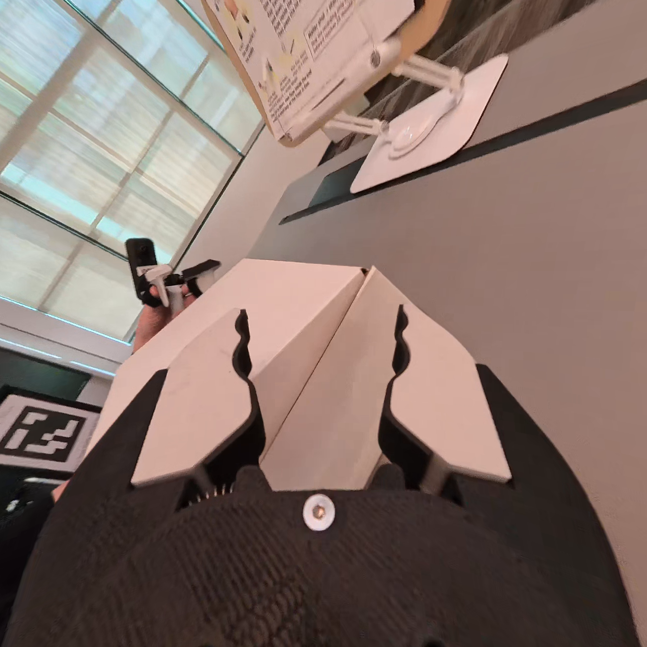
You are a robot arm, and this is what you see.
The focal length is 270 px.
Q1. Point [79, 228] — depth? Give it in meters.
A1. ~2.32m

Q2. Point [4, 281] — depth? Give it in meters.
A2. ~2.13m

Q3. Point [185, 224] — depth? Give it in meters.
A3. ~2.73m

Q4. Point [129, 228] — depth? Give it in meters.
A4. ~2.50m

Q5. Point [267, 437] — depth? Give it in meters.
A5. ~0.17m

